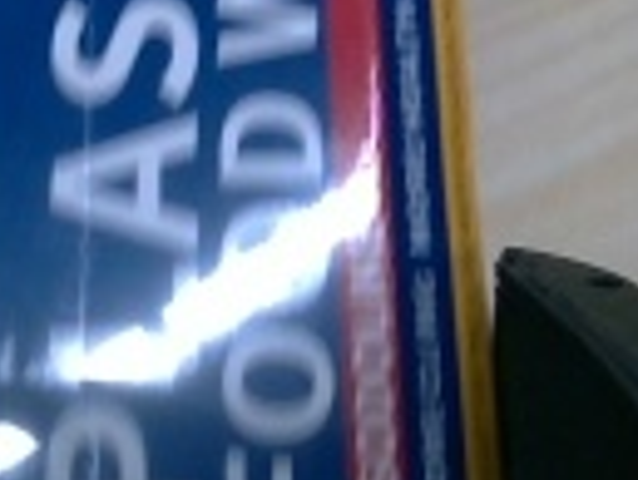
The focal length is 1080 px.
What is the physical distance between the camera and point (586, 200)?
6.79 inches

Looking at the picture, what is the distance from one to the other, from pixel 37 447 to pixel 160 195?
2.3cm

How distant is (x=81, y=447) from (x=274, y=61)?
1.43 inches

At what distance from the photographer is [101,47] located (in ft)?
0.30

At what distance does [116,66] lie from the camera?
9.1cm

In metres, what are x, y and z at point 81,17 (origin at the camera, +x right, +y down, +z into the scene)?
(-0.021, -0.019, 0.092)

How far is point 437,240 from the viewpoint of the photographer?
90 mm

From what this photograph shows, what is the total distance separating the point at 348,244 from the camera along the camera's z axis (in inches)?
3.49

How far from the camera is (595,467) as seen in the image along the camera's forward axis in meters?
0.08

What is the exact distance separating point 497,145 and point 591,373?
9.0 cm

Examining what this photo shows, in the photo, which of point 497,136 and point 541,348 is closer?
point 541,348

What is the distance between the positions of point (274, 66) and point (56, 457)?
0.123ft

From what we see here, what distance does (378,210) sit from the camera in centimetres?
9.0

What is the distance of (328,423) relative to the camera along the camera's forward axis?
0.08 metres

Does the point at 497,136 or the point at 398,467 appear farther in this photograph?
the point at 497,136

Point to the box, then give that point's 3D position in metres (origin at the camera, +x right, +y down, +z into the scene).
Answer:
(215, 42), at (-0.009, -0.017, 0.093)

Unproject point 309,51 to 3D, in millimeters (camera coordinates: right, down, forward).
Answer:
(-1, -16, 93)
